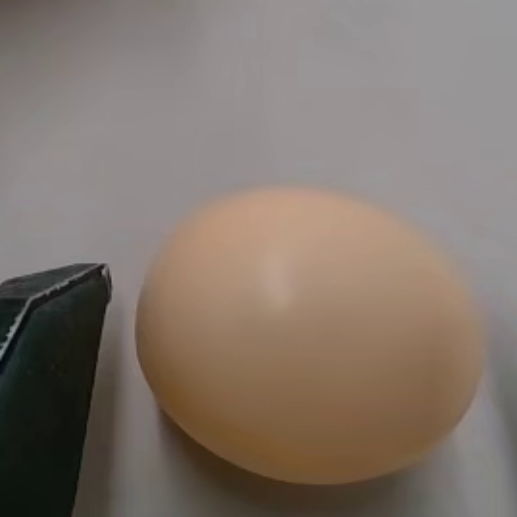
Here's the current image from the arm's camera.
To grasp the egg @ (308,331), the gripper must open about 1.7 inches.
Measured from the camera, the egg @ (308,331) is 3.4 inches away.
